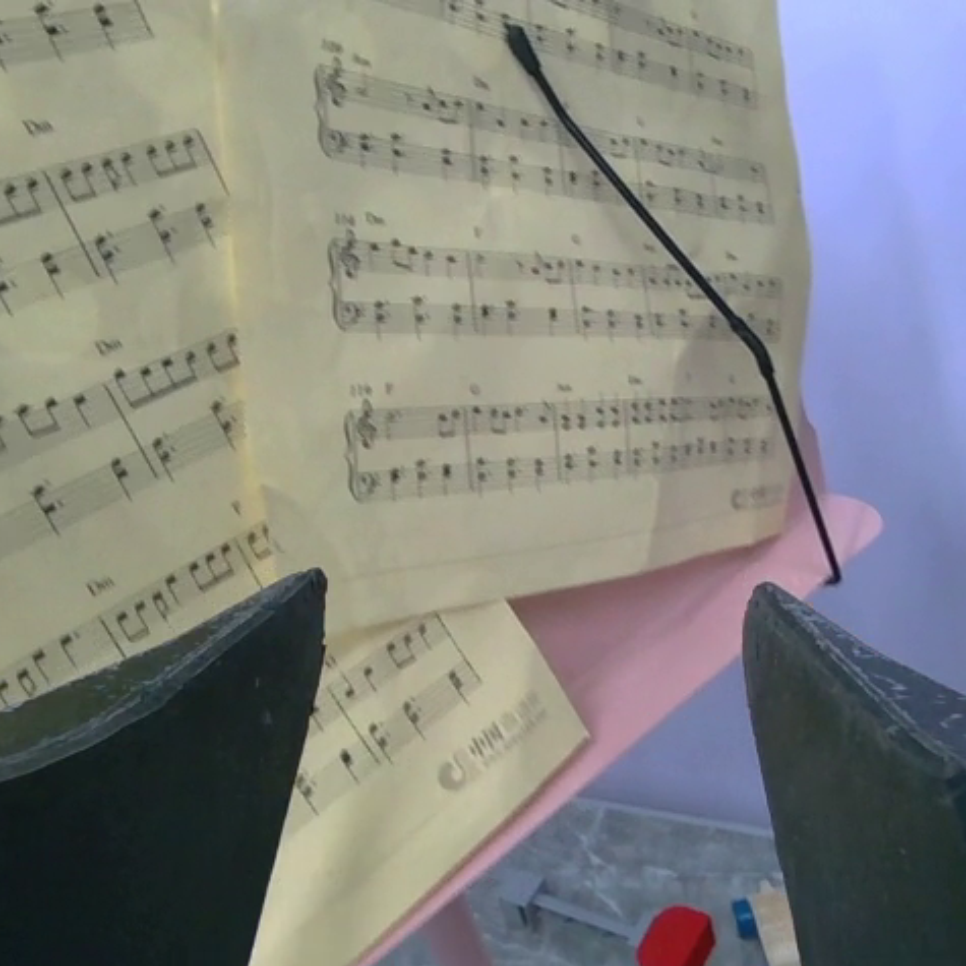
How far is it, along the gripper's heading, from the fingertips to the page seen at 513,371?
9.7 centimeters forward.
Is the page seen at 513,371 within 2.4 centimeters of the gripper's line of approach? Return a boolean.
false
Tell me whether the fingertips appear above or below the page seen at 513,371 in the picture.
Below.
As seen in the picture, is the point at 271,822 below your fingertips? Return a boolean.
True.
